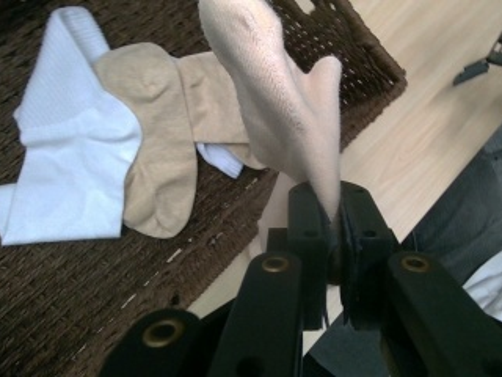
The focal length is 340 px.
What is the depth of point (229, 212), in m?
0.291
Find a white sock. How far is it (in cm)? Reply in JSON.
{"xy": [79, 129], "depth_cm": 27.7}
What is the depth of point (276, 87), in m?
0.083
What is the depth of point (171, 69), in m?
0.286
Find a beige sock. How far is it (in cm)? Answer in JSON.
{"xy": [137, 71], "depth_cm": 27.6}
